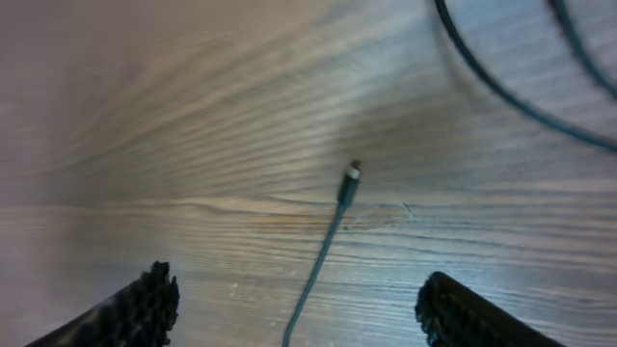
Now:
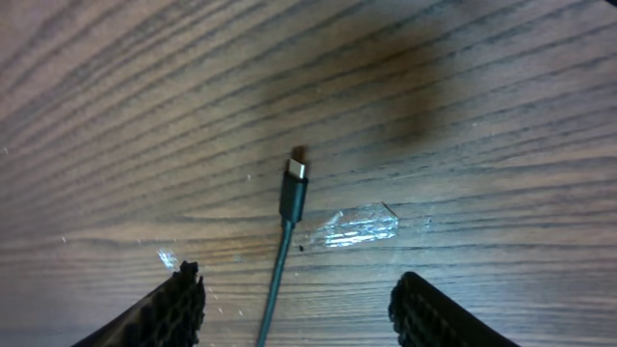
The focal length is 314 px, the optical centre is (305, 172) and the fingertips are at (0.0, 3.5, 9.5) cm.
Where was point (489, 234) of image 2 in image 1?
[471, 233]
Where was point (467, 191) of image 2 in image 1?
[457, 201]
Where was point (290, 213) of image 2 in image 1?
[343, 201]
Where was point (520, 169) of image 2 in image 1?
[491, 191]
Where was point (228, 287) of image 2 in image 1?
[289, 252]
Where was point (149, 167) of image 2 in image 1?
[255, 161]
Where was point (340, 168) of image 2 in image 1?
[379, 177]
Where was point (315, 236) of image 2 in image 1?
[356, 221]
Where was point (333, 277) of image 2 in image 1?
[363, 252]
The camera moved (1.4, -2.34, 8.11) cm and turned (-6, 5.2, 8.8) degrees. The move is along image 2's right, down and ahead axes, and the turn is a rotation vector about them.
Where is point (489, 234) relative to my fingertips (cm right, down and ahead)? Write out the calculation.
Same point in image 1: (471, 233)
Lens distortion: small
Corrected for the turn = (471, 233) rotated by (6, -5.2, -8.8) degrees = (439, 175)
Disparity in y = 175 - 234 = -59 px
Pixels from centre = 175 - 172 = 3 px
Depth = (focal length * move down - pixels from centre * move ahead) / disparity = (314 * (-2.34) - 3 * 8.11) / (-59) = (-734.76 - 24.33) / (-59) = -759.09 / (-59) = 12.9 cm
Right of the camera = (x - centre x) * depth / focal length = (489 - 305) * 12.9 / 314 = 7.6 cm
Down from the camera = (y - centre y) * depth / focal length = (234 - 172) * 12.9 / 314 = 2.5 cm
From the fingertips = (right, down, depth) - fingertips = (7.6, 2.5, 12.9) - (0.0, 3.5, 9.5) = (7.6, -1.0, 3.4) cm
Between the fingers? no
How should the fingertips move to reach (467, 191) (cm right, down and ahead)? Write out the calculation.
Same point in image 1: (457, 201)
Lens distortion: small
Corrected for the turn = (457, 201) rotated by (6, -5.2, -8.8) degrees = (423, 147)
Disparity in x = 423 - 467 = -44 px
Pixels from centre = 423 - 305 = 118 px
Depth = (focal length * move right - pixels from centre * move ahead) / disparity = (314 * 1.4 - 118 * 8.11) / (-44) = (439.6 - 956.98) / (-44) = -517.38 / (-44) = 11.8 cm
Right of the camera = (x - centre x) * depth / focal length = (467 - 305) * 11.8 / 314 = 6.1 cm
Down from the camera = (y - centre y) * depth / focal length = (191 - 172) * 11.8 / 314 = 0.7 cm
From the fingertips = (right, down, depth) - fingertips = (6.1, 0.7, 11.8) - (0.0, 3.5, 9.5) = (6.1, -2.8, 2.3) cm
Between the fingers? no
